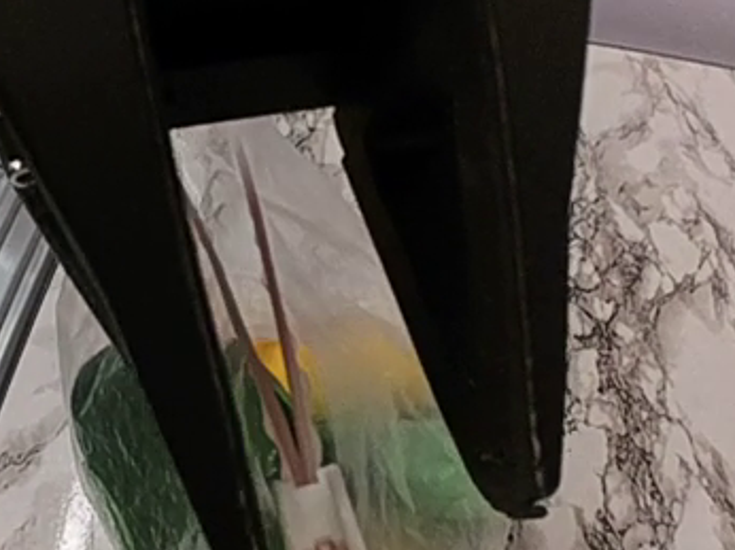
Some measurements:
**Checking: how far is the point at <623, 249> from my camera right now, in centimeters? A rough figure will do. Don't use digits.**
Fifty-four centimetres.

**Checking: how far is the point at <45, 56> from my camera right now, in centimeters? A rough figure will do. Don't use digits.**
Six centimetres.

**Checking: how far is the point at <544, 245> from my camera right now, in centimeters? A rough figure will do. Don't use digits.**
Eight centimetres.

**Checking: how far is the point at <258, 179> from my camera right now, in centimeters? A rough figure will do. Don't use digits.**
Fifty-five centimetres.

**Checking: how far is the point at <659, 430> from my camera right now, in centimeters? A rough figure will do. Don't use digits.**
Forty-four centimetres.

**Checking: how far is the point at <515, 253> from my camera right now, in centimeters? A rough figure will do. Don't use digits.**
Eight centimetres.

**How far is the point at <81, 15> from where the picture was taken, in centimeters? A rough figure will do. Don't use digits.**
Six centimetres.

